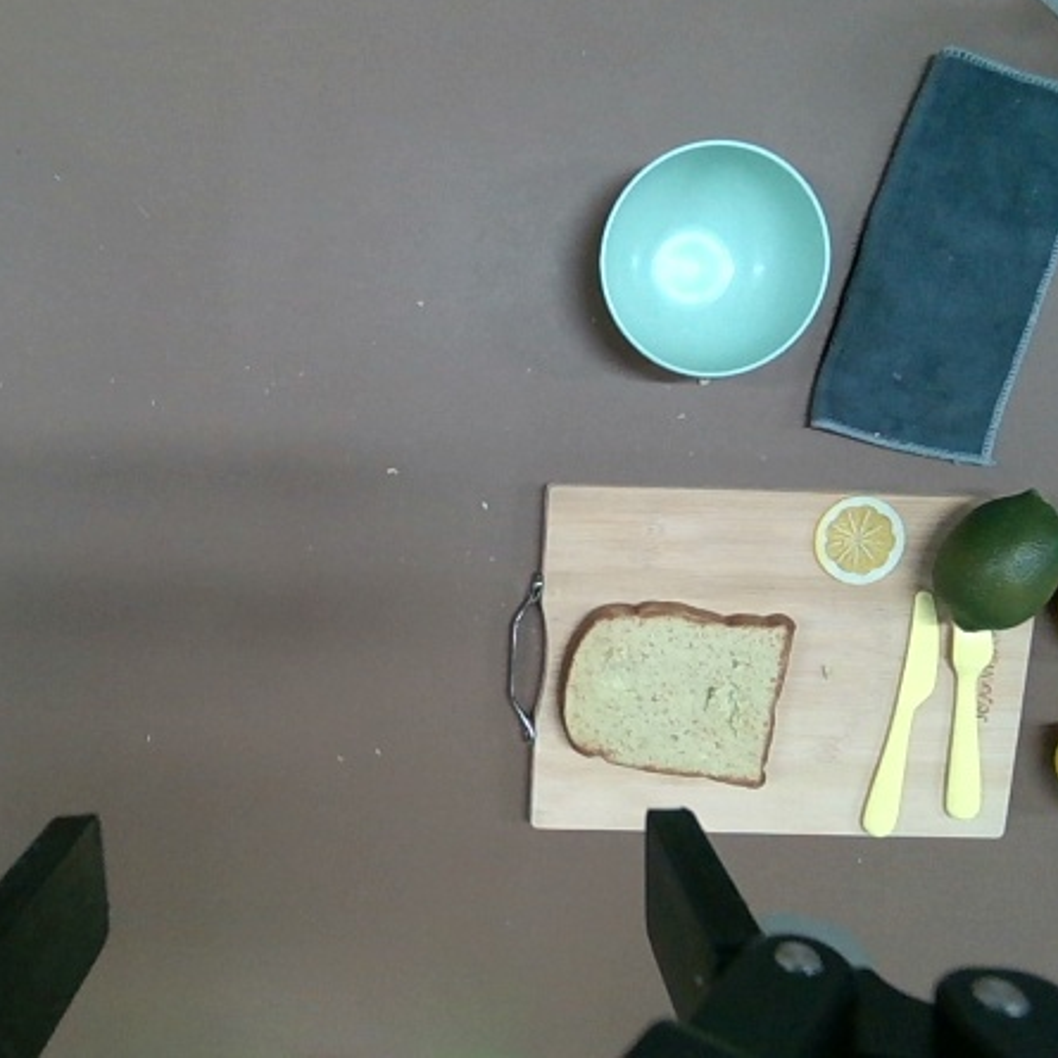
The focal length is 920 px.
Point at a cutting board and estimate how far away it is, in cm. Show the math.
Position in the image: (731, 552)
Edge pixels: (546, 656), (900, 666)
Span in pixels = sqrt((900 - 546)**2 + (666 - 656)**2) = 354 px
Real span ~ 23.5 cm
Distance from the camera = focal length * real span / span in pixels = 920 * 23.5 / 354 = 61.1 cm
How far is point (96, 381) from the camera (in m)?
0.585
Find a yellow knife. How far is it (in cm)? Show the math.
Position in the image: (921, 664)
Edge pixels: (878, 836), (933, 605)
Span in pixels = sqrt((933 - 878)**2 + (836 - 605)**2) = 237 px
Real span ~ 16.4 cm
Distance from the camera = focal length * real span / span in pixels = 920 * 16.4 / 237 = 63.7 cm
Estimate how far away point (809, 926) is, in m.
0.643
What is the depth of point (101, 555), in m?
0.603
